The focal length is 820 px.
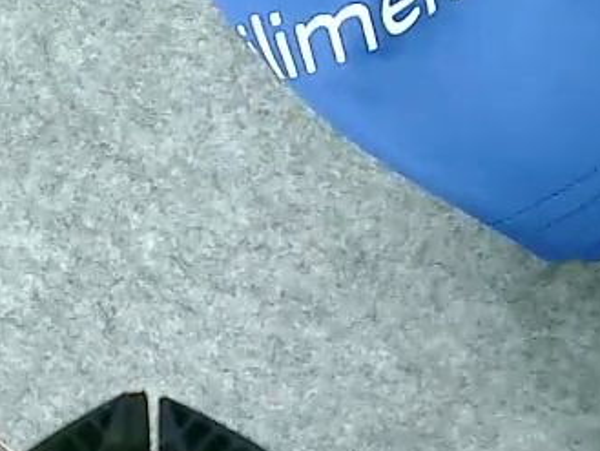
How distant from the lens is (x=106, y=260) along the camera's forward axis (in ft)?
0.820

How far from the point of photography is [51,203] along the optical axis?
25.1 centimetres

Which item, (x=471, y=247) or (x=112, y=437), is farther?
(x=471, y=247)

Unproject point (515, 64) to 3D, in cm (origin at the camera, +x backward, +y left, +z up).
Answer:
(-22.7, -5.5, 4.1)

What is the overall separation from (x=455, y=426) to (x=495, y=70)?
0.099 m

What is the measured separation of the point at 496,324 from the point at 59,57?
0.494ft

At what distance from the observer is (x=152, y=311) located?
24.9cm

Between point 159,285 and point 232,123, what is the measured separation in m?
0.054

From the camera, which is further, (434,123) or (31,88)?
(31,88)

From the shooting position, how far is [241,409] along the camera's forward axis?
9.76 inches

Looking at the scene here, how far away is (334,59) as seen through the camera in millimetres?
219

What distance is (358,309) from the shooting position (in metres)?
0.242

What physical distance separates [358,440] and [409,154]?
8.6 centimetres

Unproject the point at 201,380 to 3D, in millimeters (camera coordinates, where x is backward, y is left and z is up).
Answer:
(-249, 30, -48)

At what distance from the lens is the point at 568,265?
0.773 feet

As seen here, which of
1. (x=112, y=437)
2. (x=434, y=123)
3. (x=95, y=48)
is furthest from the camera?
(x=95, y=48)

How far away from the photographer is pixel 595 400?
0.767ft

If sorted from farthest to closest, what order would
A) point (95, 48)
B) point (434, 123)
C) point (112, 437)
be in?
point (95, 48) > point (434, 123) > point (112, 437)

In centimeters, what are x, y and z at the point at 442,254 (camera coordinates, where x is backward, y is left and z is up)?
(-23.9, -4.0, -0.8)

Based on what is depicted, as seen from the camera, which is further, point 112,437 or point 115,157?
point 115,157

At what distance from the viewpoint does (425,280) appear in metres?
0.240

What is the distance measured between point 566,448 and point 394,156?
9.3 cm

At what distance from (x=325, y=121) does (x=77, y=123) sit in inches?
3.04
